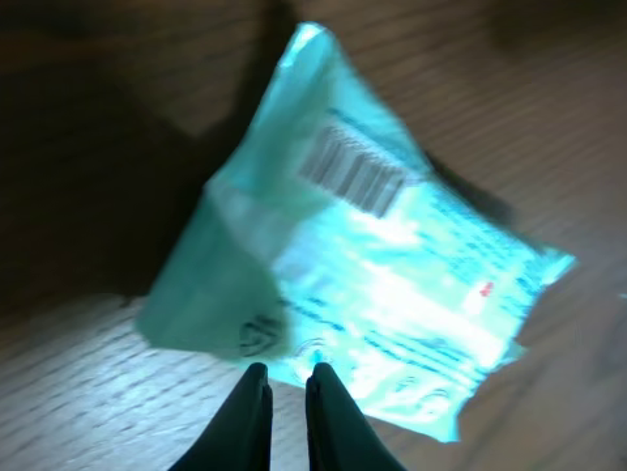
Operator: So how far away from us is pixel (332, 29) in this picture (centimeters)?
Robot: Approximately 11.9 cm
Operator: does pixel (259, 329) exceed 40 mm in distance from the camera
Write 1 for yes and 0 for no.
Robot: 1
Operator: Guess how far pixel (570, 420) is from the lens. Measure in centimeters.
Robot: Approximately 23.5 cm
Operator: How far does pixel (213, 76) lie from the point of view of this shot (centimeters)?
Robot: Approximately 10.6 cm
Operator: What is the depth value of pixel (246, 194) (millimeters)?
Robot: Approximately 97 mm
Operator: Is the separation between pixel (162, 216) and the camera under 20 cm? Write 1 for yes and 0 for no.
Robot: 1
